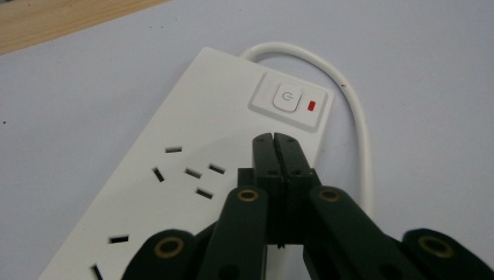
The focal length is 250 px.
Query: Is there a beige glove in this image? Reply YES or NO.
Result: NO.
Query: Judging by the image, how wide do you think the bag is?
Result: Not visible.
